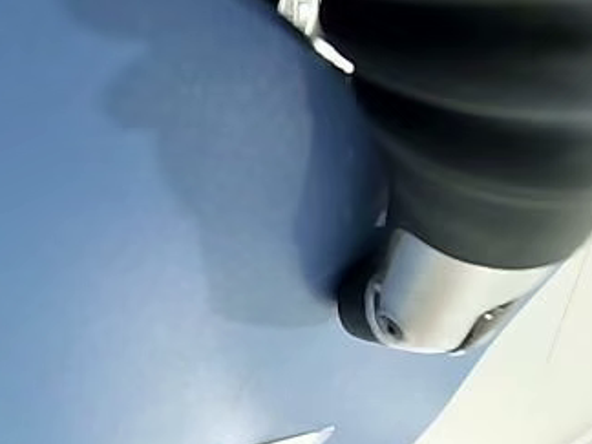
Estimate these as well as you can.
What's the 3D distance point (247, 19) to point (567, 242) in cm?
5.2 centimeters
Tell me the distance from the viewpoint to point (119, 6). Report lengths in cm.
6.3 centimeters
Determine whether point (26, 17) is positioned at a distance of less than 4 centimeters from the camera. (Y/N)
N
